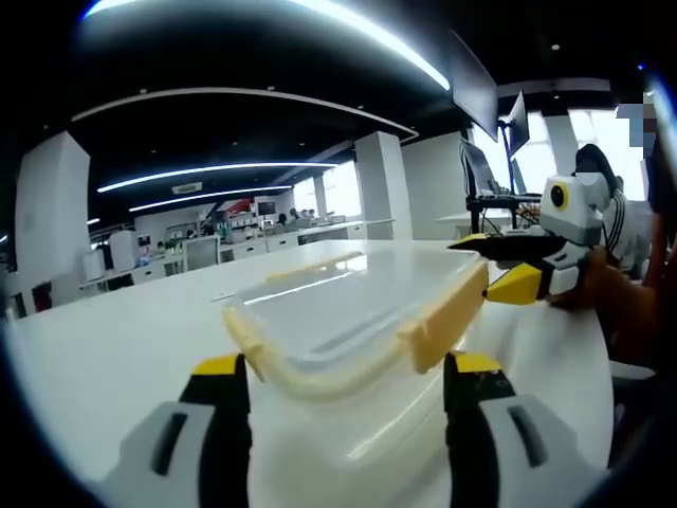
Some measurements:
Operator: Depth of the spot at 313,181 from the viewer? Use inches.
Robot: 221.4in.
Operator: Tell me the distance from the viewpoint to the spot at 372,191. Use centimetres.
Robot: 434.6cm.
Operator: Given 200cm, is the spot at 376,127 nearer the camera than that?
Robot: No.
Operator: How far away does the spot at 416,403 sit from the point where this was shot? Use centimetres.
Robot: 11.4cm.
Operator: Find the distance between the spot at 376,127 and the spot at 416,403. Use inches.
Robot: 187.3in.
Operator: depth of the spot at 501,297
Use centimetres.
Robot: 12.3cm.
